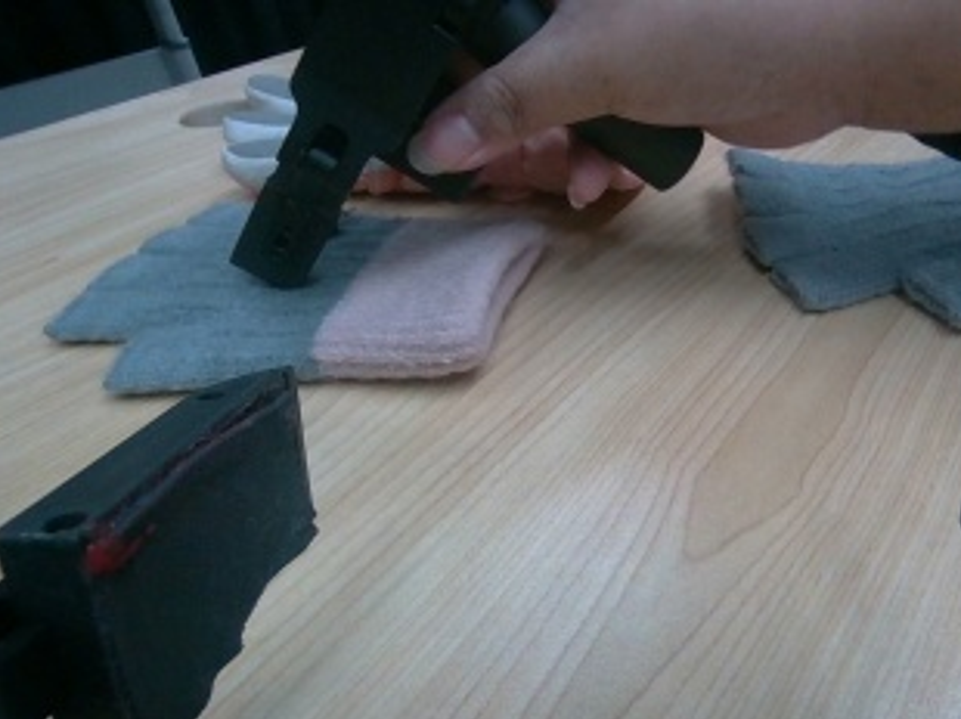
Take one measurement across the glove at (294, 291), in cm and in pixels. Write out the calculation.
Real size ≈ 15.9 cm
Edges: (68, 305), (526, 278)
Size in pixels = √((526 - 68)² + (305 - 278)²) = 459 px
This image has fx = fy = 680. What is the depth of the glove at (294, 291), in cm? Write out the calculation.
Depth = focal length × real size / size in pixels = 680 × 15.9 / 459 = 23.6 cm
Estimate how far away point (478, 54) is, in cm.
19.2
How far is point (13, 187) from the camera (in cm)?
33.8
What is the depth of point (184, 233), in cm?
26.5
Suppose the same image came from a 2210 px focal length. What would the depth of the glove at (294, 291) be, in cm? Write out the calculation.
Depth = focal length × real size / size in pixels = 2210 × 15.9 / 459 = 76.6 cm
